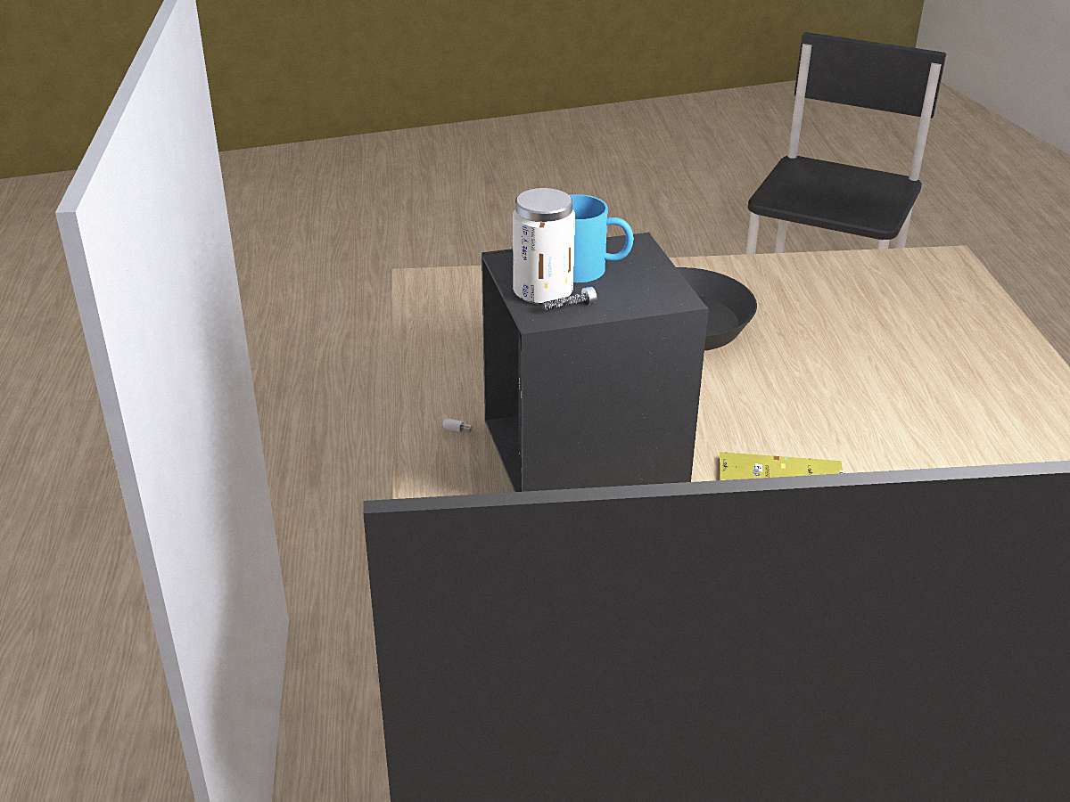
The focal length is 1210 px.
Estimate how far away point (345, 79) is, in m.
5.010
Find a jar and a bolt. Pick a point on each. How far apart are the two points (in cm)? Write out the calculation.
Jar: pixel (543, 245), depth ~ 154.0 cm
Bolt: pixel (582, 297), depth ~ 158.5 cm
Offset across the image ~ 8.0 cm
Depth offset = 158.5 - 154.0 = 4.5 cm
Distance = sqrt(offset across the image**2 + depth offset**2) = sqrt(8.0**2 + 4.5**2) = 9.2 cm
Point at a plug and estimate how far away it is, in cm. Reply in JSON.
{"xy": [456, 426], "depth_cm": 184.9}
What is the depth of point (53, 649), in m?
2.709
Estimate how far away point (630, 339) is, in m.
1.584
